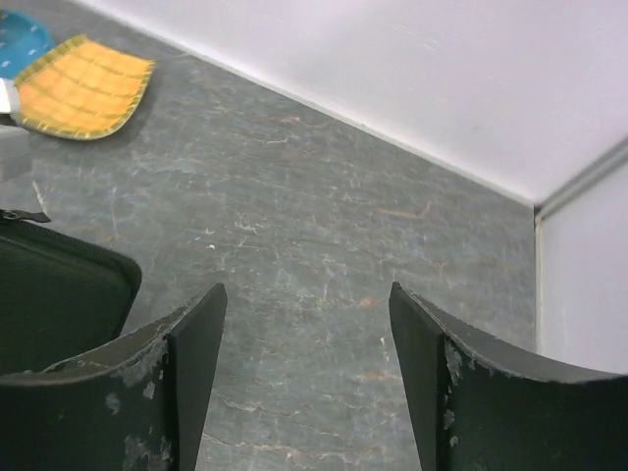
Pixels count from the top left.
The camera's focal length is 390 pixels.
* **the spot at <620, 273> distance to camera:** 535 millimetres
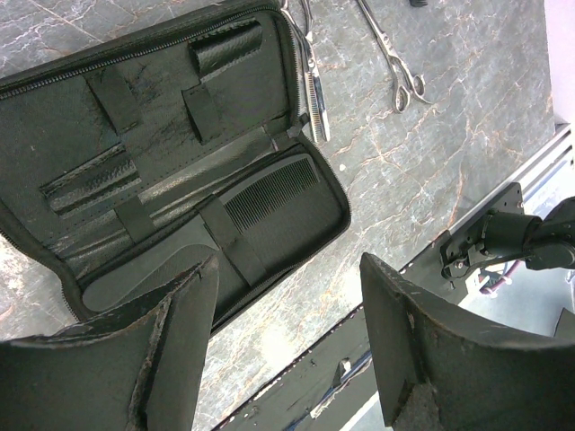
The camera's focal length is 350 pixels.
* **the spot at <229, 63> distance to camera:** 243 millimetres
